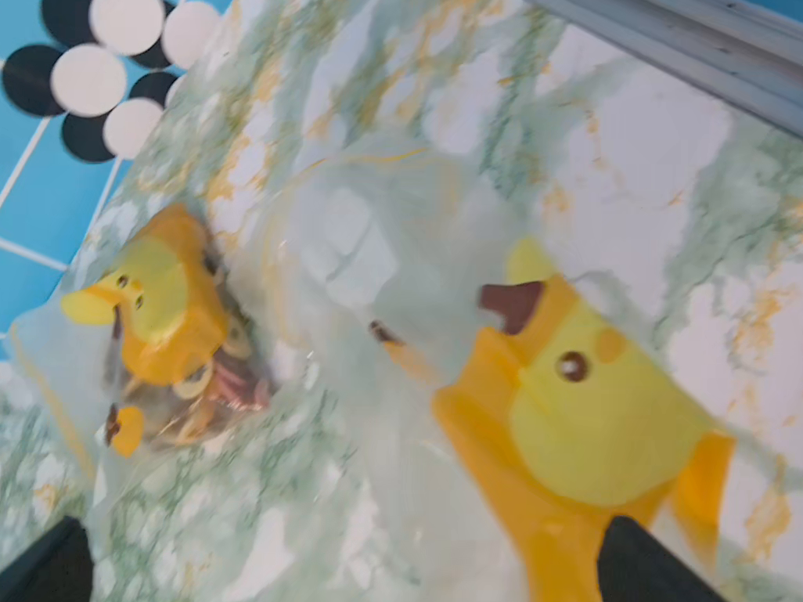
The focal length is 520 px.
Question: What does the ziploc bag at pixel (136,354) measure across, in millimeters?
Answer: 117 mm

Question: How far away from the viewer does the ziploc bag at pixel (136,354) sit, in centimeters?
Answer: 32.5 cm

